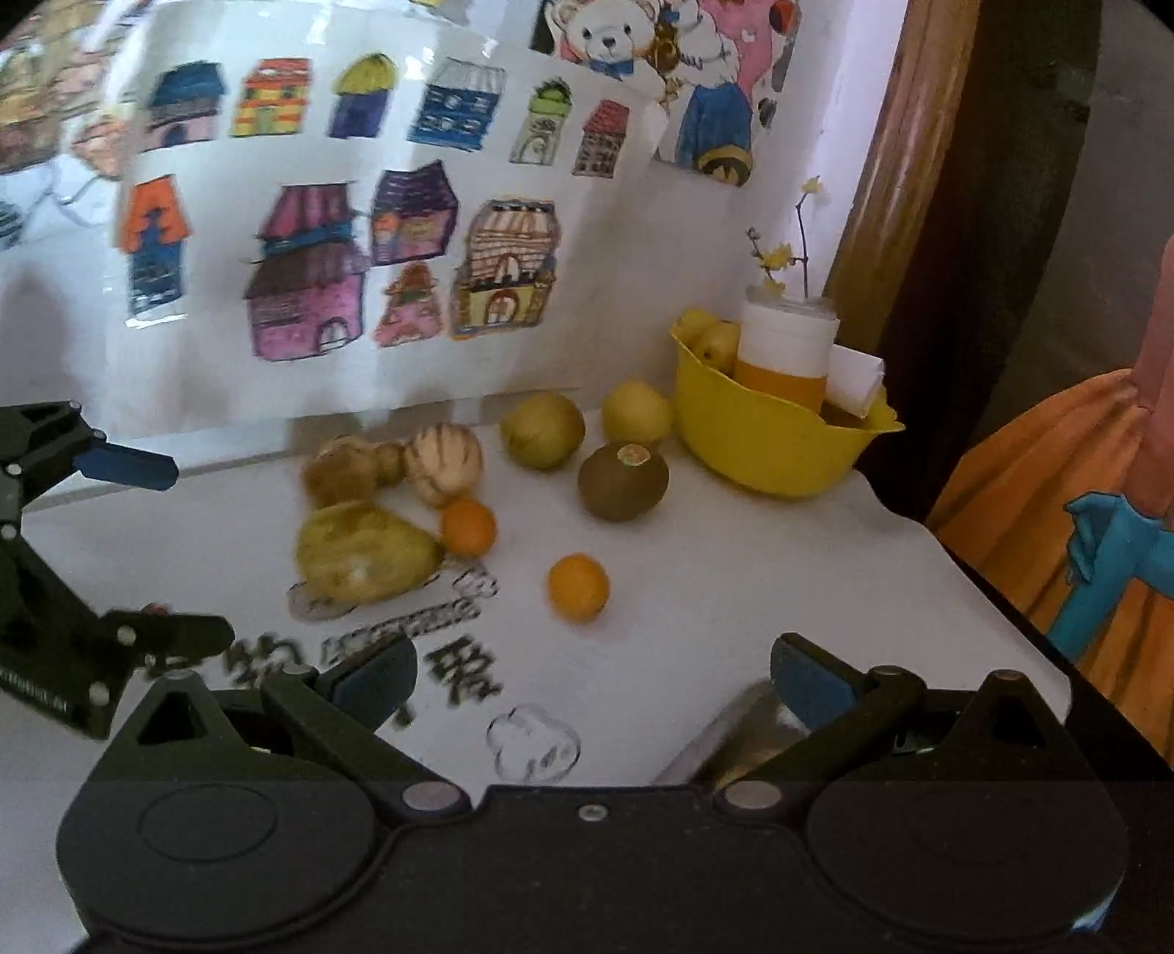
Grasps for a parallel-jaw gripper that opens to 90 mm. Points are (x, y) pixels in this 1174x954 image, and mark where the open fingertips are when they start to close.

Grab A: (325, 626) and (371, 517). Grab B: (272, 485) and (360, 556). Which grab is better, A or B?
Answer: A

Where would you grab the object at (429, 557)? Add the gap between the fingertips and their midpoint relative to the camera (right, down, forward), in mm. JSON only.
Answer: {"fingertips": [[285, 561], [454, 567]], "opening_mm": 89, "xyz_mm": [-114, 29, 261]}

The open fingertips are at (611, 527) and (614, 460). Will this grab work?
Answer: Yes

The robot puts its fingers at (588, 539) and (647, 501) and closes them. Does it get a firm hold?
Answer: No

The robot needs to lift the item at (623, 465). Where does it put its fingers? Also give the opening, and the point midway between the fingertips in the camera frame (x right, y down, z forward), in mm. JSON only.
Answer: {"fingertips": [[569, 470], [650, 521]], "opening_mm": 68, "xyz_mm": [10, -8, 366]}

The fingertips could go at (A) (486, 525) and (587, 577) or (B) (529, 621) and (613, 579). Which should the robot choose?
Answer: B

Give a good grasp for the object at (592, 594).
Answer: [[517, 575], [635, 619]]

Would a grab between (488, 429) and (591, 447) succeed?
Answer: No

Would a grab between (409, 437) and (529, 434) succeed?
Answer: No

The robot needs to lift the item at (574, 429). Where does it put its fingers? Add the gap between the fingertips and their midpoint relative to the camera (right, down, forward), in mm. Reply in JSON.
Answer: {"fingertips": [[485, 447], [595, 437]], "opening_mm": 90, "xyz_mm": [-37, -47, 397]}

